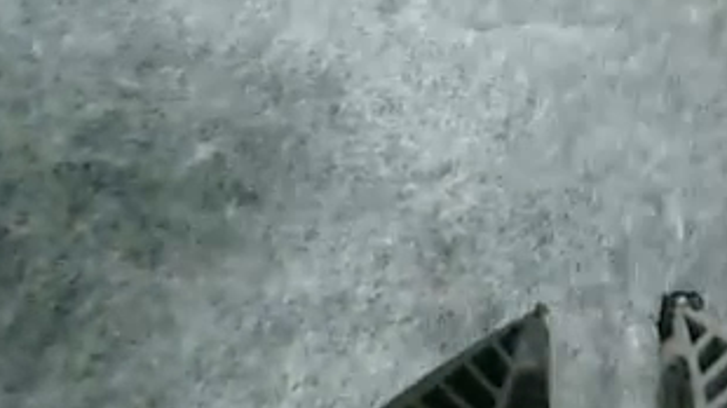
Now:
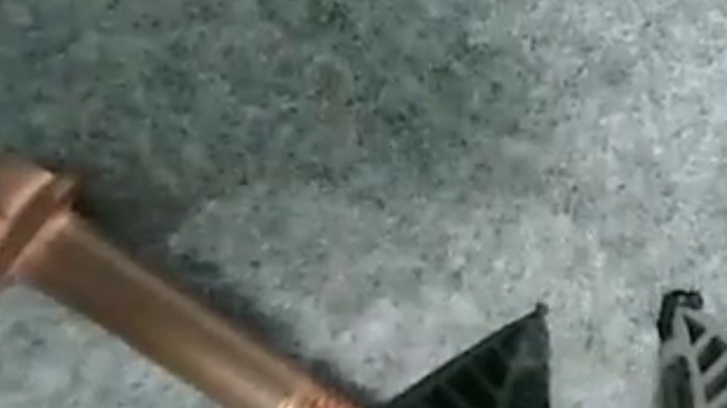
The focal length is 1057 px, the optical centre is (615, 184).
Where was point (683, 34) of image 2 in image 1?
out of view
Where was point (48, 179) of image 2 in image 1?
out of view
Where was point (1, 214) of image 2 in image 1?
out of view
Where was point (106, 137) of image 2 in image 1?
out of view
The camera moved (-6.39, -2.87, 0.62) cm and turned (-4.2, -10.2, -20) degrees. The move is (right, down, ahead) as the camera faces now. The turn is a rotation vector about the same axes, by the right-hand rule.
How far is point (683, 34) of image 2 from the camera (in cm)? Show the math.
In image 1: out of view, so can't triangulate
Depth: about 16.7 cm
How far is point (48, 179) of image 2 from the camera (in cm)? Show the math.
In image 1: out of view, so can't triangulate
Depth: about 12.9 cm
